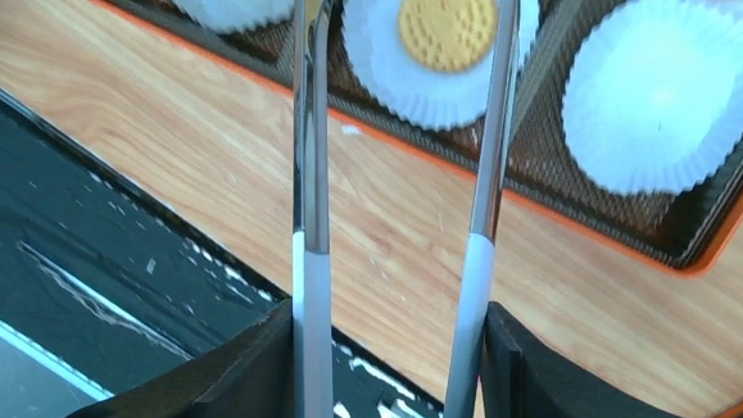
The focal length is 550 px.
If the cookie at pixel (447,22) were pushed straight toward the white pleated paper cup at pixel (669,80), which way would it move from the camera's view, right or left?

right

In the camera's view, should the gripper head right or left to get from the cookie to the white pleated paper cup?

right

